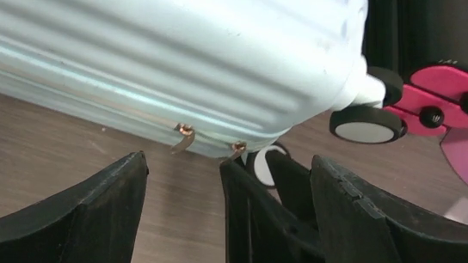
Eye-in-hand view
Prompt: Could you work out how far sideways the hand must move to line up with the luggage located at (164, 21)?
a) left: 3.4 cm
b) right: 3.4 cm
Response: a

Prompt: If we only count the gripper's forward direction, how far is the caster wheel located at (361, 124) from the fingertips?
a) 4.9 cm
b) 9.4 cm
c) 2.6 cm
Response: b

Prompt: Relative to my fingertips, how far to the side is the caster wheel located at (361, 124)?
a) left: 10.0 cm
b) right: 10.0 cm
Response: b

